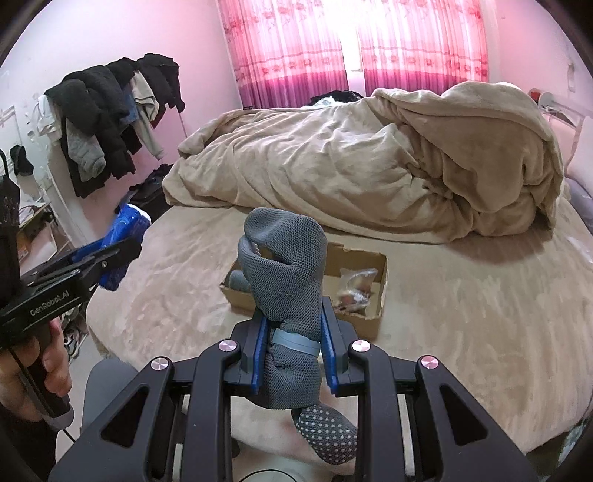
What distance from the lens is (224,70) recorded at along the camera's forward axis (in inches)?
85.74

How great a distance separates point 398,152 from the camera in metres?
0.399

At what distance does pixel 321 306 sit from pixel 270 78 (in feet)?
9.910

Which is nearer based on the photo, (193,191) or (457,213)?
(457,213)

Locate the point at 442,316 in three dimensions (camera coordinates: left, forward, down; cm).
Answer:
(-25.5, 31.3, 12.4)

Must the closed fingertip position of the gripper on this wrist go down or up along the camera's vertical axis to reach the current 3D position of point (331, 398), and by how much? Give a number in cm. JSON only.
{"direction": "down", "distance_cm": 17.7}

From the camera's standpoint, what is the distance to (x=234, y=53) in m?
2.117

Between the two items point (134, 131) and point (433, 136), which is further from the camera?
point (134, 131)

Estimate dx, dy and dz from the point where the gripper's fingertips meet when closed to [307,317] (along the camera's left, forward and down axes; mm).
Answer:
(-6, -27, -2)

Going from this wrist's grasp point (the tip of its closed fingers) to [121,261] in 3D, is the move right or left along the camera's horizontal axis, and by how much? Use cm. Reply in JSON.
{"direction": "left", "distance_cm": 13.6}

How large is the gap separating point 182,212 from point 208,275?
1.187 feet

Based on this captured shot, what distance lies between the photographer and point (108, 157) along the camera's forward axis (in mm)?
898

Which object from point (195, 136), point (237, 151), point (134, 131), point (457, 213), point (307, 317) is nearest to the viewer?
point (307, 317)

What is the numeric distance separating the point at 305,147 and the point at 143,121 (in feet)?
4.747

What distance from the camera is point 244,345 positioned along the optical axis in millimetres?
85

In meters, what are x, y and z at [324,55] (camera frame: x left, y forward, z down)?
(-0.355, 1.929, -2.120)

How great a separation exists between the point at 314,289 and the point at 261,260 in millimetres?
28

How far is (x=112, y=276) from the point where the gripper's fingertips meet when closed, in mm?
150

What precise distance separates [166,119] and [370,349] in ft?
7.058

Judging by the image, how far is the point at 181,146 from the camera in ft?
2.365

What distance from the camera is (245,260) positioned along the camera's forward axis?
4.14 inches

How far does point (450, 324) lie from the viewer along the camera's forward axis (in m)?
0.297

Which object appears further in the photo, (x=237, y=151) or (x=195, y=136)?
(x=195, y=136)

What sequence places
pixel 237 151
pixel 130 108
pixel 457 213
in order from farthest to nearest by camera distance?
pixel 130 108 → pixel 237 151 → pixel 457 213

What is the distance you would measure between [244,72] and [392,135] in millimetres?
2842

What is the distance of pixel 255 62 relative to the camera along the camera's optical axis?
216.3 centimetres

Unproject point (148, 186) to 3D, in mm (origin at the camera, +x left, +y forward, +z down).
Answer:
(1093, 1452, -429)
